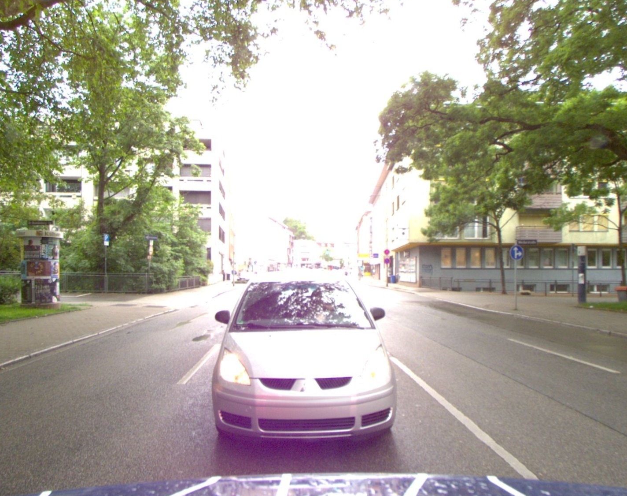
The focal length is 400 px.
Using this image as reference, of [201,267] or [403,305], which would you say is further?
[201,267]

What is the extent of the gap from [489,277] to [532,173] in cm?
1850

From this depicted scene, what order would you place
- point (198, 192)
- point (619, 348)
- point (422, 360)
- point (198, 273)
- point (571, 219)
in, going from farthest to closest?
1. point (198, 192)
2. point (198, 273)
3. point (571, 219)
4. point (619, 348)
5. point (422, 360)

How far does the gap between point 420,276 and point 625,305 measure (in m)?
19.8

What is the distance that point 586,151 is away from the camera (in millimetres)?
18398

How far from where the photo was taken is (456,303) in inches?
807

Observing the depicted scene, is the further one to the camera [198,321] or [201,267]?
[201,267]

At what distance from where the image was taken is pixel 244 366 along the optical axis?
3.42 metres

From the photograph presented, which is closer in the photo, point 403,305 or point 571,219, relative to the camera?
point 403,305

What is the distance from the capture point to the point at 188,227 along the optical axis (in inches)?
1276

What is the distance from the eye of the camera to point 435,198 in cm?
2870

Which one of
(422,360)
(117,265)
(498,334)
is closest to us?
(422,360)

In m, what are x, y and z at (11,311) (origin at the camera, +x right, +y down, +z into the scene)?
(-10.14, 2.14, 12.65)

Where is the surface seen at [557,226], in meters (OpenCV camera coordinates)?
(17.26, -1.42, 30.06)

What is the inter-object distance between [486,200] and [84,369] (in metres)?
22.2

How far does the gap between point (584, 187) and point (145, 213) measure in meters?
28.9

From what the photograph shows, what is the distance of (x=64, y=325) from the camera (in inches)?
441

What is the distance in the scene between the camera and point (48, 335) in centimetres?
959

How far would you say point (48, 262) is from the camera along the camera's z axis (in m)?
13.5

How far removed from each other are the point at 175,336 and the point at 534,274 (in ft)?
113

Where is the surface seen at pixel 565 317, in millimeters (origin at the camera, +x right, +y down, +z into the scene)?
(8652, 2446, 14391)

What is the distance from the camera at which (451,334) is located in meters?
10.4

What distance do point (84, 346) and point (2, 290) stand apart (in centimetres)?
1030
